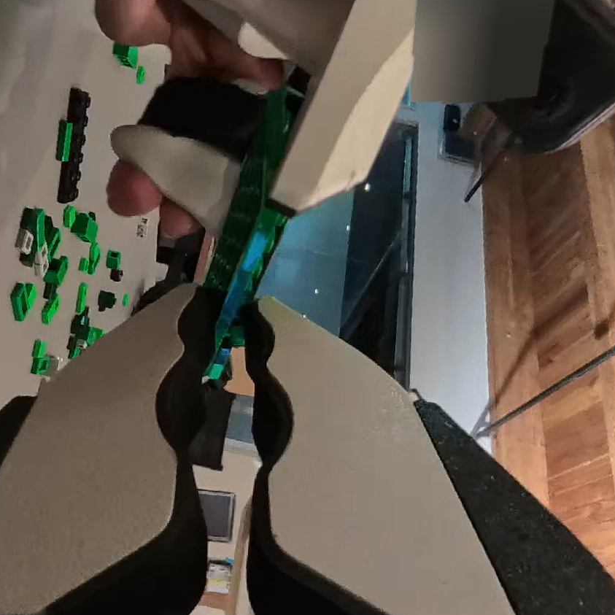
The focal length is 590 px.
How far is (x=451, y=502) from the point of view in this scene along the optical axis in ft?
0.26

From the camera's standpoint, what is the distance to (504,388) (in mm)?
4813

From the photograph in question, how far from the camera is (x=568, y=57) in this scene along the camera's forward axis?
0.20 m

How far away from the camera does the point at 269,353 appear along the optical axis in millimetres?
105

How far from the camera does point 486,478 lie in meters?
0.08

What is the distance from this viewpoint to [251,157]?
0.12 meters

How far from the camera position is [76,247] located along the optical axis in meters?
0.30

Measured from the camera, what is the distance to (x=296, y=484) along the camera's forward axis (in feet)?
0.26

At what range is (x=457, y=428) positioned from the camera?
92 mm
